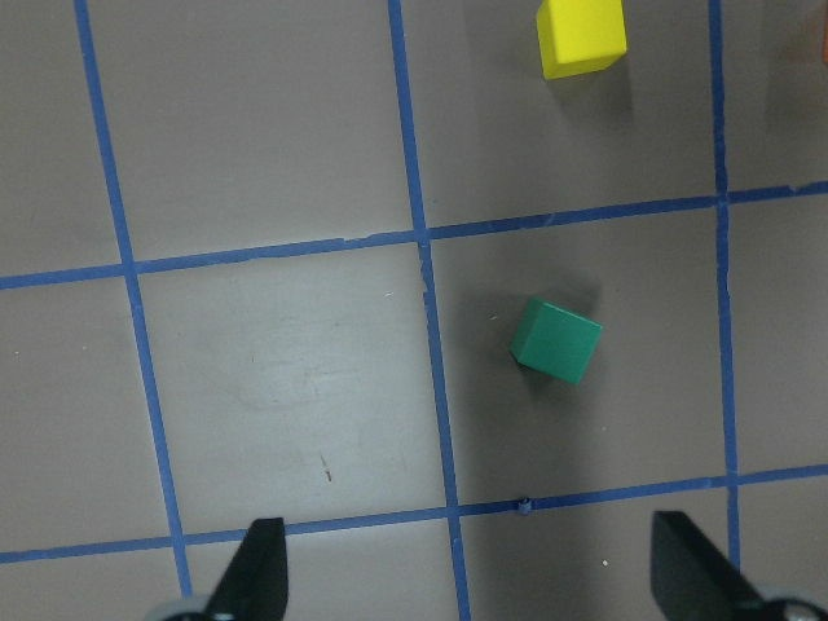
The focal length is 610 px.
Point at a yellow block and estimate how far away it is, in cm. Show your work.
Pixel: (582, 35)
Edge pixels: (540, 40), (623, 30)
Size in pixels = √((623 - 540)² + (40 - 30)²) = 84 px
Actual size ≈ 5.9 cm
Distance = focal length × actual size / size in pixels = 610 × 5.9 / 84 = 42.8 cm
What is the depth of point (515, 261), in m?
0.485
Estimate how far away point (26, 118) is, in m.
0.463
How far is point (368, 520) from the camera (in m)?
0.522
